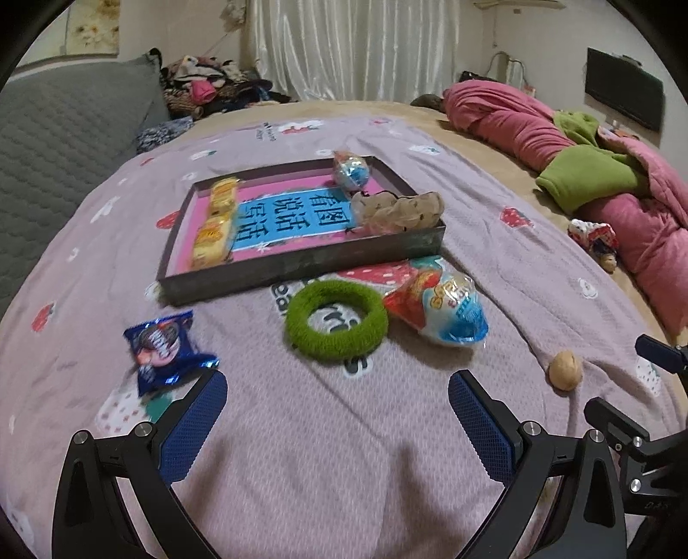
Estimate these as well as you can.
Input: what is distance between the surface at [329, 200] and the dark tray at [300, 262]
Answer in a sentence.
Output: The distance from the surface at [329, 200] to the dark tray at [300, 262] is 150 mm.
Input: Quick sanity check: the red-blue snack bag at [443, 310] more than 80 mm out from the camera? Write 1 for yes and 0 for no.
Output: 1
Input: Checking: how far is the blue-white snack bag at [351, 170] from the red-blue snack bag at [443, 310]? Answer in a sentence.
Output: The estimated distance from the red-blue snack bag at [443, 310] to the blue-white snack bag at [351, 170] is 254 mm.
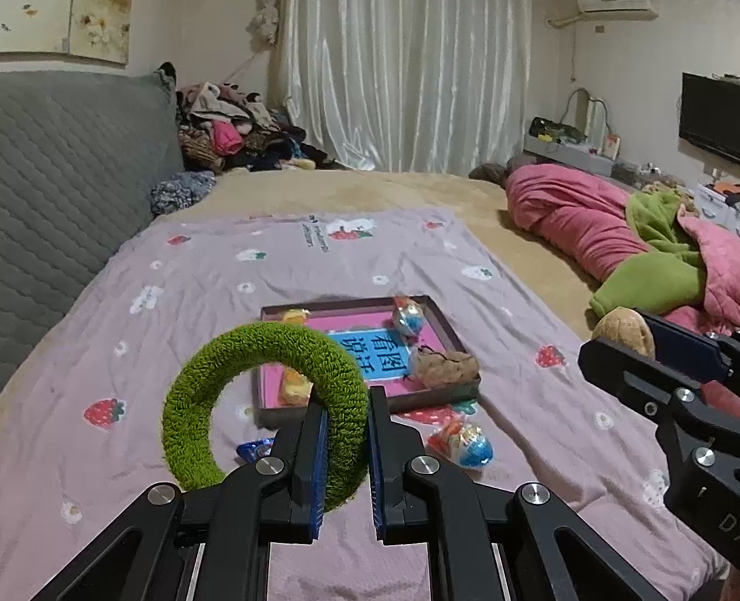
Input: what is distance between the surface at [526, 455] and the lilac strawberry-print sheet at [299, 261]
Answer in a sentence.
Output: The distance from the surface at [526, 455] to the lilac strawberry-print sheet at [299, 261] is 604 mm.
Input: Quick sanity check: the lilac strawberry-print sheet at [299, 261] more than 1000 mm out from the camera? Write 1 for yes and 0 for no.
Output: 0
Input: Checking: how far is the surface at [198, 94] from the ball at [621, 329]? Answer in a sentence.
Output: The estimated distance from the ball at [621, 329] to the surface at [198, 94] is 2234 mm.
